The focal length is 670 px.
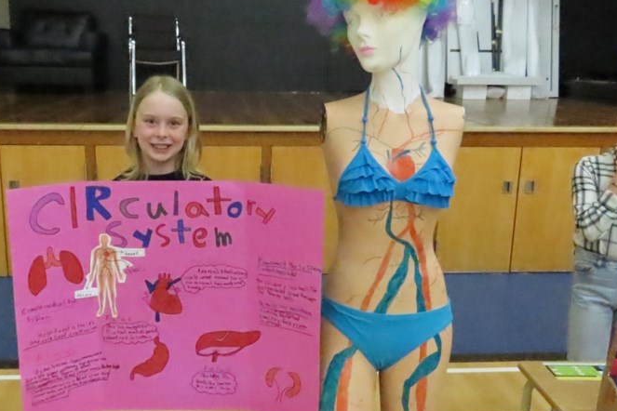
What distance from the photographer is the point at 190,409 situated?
1.32 metres

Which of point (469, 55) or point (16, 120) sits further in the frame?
point (469, 55)

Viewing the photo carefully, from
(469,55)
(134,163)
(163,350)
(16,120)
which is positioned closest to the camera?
(163,350)

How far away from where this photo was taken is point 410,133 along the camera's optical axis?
4.67 ft

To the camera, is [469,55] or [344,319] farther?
[469,55]

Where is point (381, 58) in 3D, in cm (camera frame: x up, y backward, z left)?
(31, -141, -15)

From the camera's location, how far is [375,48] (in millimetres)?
1400

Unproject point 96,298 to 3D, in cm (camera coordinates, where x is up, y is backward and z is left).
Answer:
(-17, -123, 40)

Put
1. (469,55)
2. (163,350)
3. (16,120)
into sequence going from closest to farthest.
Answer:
(163,350) → (16,120) → (469,55)

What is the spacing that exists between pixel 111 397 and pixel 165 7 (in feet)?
21.2

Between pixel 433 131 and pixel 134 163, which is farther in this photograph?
pixel 134 163

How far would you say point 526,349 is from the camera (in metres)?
3.34

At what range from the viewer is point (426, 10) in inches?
56.2

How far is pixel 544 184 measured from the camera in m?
4.28

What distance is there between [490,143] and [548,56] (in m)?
3.39

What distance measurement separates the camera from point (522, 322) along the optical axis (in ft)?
12.0

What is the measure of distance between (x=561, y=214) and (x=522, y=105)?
196 centimetres

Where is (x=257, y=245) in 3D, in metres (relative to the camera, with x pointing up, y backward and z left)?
(-0.08, -1.26, 0.10)

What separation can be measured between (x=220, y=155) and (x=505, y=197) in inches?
70.2

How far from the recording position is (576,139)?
170 inches

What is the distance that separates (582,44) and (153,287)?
7605 mm

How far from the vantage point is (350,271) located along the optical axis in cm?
143

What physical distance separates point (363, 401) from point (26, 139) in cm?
317
